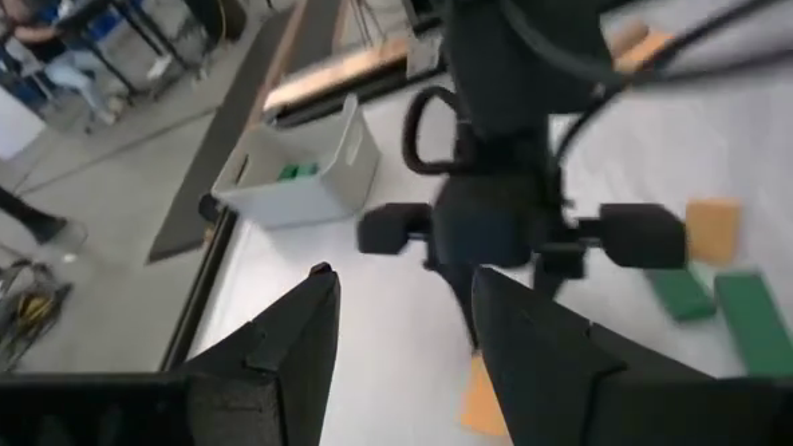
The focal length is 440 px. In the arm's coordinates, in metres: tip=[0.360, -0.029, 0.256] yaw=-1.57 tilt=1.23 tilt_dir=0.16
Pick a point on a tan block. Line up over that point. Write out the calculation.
Tan block: at (714, 213)
Spot straight below the gripper: below the picture
Error right in the picture ~ 0.168 m
Error up in the picture ~ 0.164 m
Picture right, in the arm's axes = (cos(yaw), sin(yaw)) = (cos(-1.57), sin(-1.57)) = (0.001, -1.000)
Picture up, in the arm's axes = (-sin(yaw), cos(yaw)) = (1.000, 0.001)
Move = error right * picture right + error up * picture up = 0.168 * (0.001, -1.000) + 0.164 * (1.000, 0.001) = (0.164, -0.168) m
Target = tip + move = (0.360, -0.029) + (0.164, -0.168) = (0.524, -0.197) m
Length of the move = sqrt(0.164**2 + (-0.168)**2) = 0.235 m
Lined up before the move (within 0.02 m)? 0.235 >= 0.02, so no
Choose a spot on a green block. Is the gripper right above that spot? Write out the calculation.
Green block: at (683, 298)
Spot straight below the gripper: below the picture
Error right in the picture ~ 0.121 m
Error up in the picture ~ 0.109 m
Picture right, in the arm's axes = (cos(yaw), sin(yaw)) = (cos(-1.57), sin(-1.57)) = (0.001, -1.000)
Picture up, in the arm's axes = (-sin(yaw), cos(yaw)) = (1.000, 0.001)
Move = error right * picture right + error up * picture up = 0.121 * (0.001, -1.000) + 0.109 * (1.000, 0.001) = (0.109, -0.121) m
Target = tip + move = (0.360, -0.029) + (0.109, -0.121) = (0.469, -0.150) m
Length of the move = sqrt(0.109**2 + (-0.121)**2) = 0.163 m
Lined up (within 0.02 m)? 0.163 >= 0.02, so no
